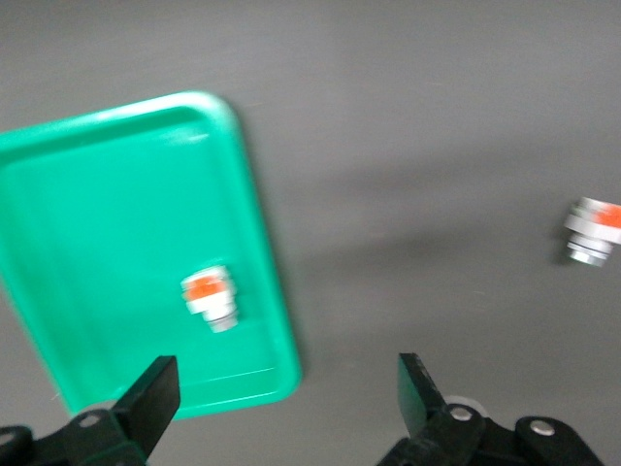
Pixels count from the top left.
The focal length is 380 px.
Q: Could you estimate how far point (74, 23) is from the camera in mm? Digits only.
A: 331
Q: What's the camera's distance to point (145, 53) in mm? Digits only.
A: 339
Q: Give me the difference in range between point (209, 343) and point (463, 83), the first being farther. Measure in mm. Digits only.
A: 82
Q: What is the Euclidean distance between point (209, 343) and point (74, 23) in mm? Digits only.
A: 339
